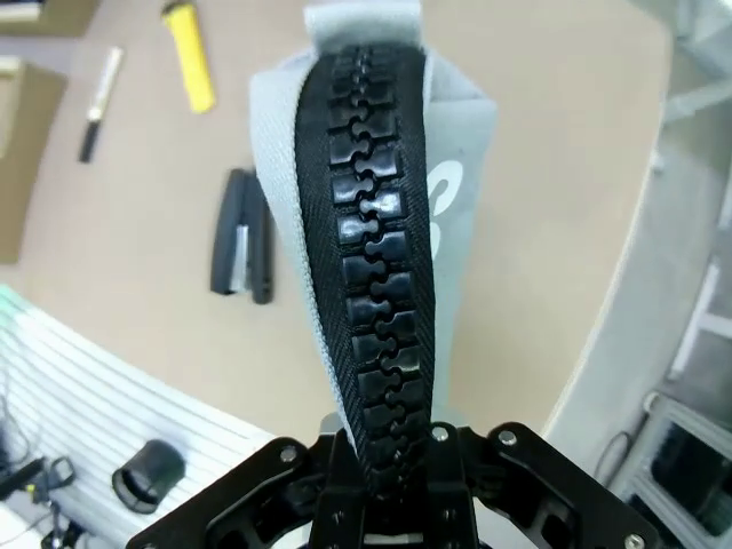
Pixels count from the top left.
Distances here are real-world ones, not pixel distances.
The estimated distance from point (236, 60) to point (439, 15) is 206 mm.
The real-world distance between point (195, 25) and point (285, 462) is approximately 429 mm.
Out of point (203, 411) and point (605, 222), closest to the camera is point (605, 222).
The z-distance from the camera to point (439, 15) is 347 mm.
